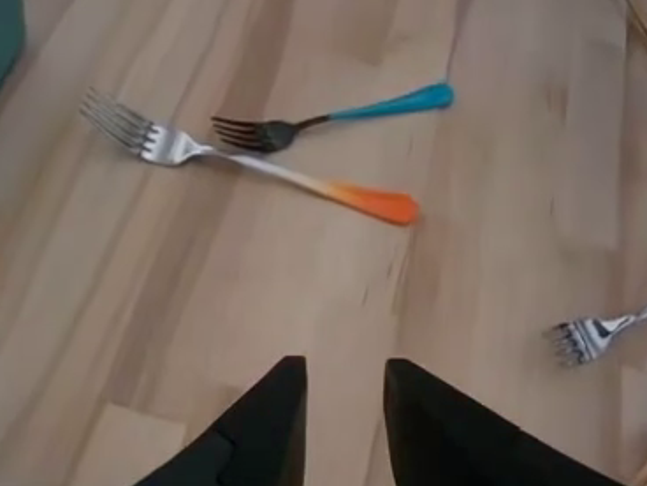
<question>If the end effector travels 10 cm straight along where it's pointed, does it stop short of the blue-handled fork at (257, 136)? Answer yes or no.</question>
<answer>yes</answer>
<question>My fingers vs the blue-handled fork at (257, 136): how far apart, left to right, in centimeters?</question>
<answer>3.9 cm to the left</answer>
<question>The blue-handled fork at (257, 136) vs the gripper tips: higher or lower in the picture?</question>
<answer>higher</answer>
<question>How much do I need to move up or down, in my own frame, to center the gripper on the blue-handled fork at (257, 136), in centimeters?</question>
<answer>2.5 cm up</answer>
